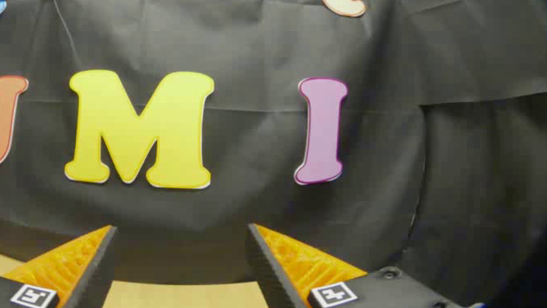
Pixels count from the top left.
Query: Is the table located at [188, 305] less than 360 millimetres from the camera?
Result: no
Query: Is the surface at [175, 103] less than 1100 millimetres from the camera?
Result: yes
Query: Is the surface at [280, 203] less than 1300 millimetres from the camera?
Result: yes
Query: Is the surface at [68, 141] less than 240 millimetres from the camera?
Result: no
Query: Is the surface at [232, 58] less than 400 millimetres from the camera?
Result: no
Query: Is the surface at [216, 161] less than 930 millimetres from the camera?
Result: yes
